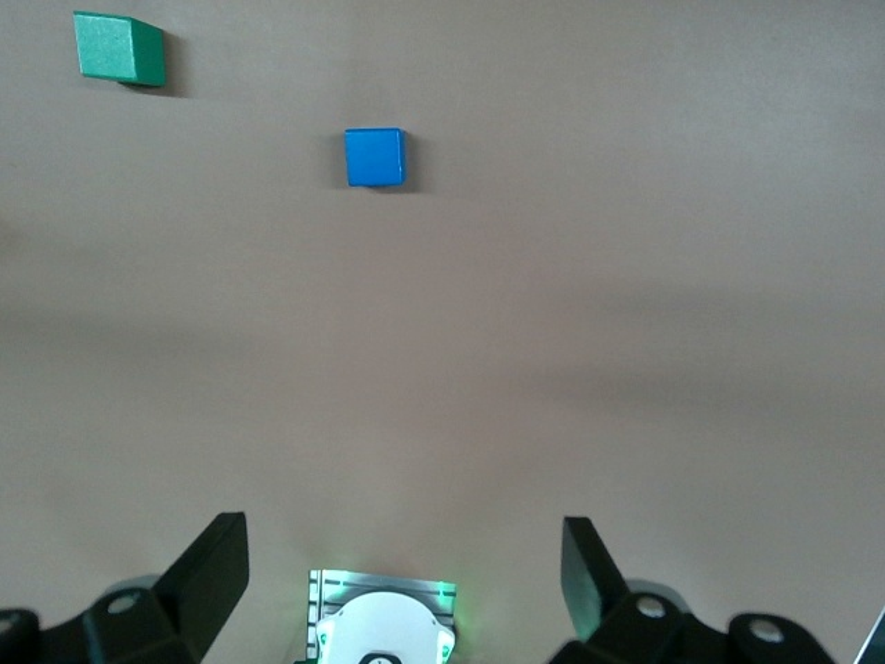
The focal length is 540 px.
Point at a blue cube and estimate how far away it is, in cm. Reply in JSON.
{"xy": [375, 155], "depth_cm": 48.5}
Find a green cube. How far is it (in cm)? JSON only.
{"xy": [119, 47], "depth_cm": 45.4}
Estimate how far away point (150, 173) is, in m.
0.54
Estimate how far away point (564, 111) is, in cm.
51.4
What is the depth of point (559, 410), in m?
0.62
